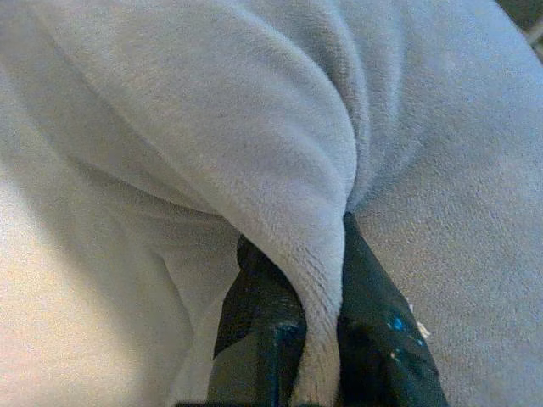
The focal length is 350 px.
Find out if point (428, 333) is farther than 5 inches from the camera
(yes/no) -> No.
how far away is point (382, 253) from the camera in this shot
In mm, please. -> Roughly 92 millimetres from the viewpoint.
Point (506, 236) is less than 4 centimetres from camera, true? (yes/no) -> No.
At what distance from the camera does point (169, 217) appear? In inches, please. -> It's roughly 4.8 inches from the lens.
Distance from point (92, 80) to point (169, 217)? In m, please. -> Looks like 0.054 metres.
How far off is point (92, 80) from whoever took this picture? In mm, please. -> 77 millimetres or so.
